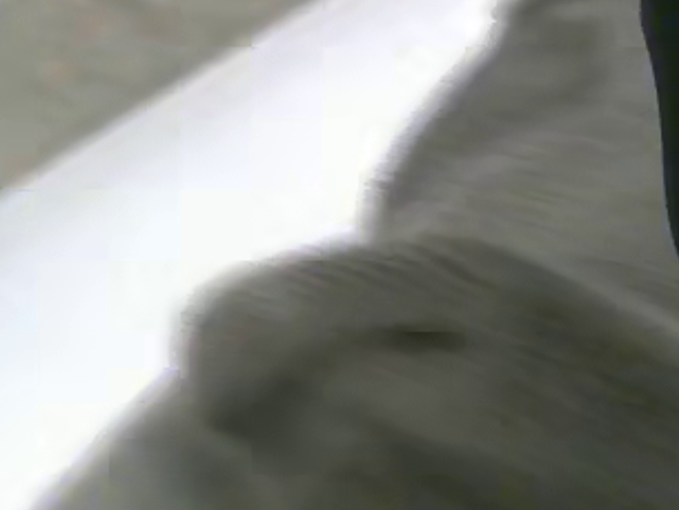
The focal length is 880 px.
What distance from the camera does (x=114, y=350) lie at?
0.493 metres

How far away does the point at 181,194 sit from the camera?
1.933 ft

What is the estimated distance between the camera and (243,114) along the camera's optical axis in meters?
0.648

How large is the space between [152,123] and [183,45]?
0.312ft

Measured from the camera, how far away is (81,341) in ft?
1.670

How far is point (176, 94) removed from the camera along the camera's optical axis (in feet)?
2.405

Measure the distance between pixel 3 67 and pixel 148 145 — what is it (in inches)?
5.70

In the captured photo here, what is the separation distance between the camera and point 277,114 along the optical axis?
632 mm

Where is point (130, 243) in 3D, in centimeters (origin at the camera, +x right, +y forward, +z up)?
(-13.5, 56.4, 0.8)

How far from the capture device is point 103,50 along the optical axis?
2.378ft

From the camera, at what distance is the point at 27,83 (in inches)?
27.79

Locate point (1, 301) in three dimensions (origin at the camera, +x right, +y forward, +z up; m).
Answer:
(-0.220, 0.570, -0.030)

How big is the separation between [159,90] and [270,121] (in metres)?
0.169

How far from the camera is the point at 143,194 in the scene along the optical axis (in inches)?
24.04

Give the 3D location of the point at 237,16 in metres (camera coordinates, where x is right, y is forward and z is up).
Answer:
(-0.092, 0.768, 0.215)

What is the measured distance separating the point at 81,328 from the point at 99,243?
8.0cm
